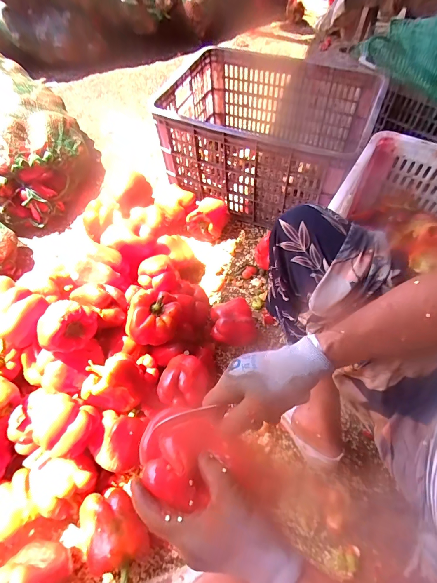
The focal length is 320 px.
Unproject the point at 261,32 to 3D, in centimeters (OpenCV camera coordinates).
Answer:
(21.3, -126.5, 158.9)

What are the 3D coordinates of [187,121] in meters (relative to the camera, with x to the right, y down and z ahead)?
(-0.071, -0.392, 0.750)

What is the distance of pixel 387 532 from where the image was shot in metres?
0.555

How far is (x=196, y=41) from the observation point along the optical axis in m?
1.662

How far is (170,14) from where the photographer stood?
4.874 ft

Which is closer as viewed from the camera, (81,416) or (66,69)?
(81,416)

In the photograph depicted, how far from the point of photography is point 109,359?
0.626 metres

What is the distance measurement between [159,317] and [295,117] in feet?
2.484

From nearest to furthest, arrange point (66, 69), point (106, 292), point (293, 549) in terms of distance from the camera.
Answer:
point (293, 549), point (106, 292), point (66, 69)

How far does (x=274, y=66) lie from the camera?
0.902 meters

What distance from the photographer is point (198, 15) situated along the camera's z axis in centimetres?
154.0

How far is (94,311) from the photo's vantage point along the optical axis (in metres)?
0.634

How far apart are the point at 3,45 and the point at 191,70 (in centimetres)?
111.0

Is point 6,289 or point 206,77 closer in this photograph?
point 6,289

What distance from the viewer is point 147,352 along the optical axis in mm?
684

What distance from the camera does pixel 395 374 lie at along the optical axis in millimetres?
411

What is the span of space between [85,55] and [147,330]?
1502 mm

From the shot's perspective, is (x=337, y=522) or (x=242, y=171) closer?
(x=337, y=522)

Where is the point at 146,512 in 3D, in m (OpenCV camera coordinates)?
(-0.066, 0.204, 0.300)

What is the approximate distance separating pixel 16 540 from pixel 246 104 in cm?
123.0

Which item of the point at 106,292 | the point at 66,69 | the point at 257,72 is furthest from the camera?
the point at 66,69

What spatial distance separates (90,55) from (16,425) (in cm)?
161.0

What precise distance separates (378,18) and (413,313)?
145.8 cm
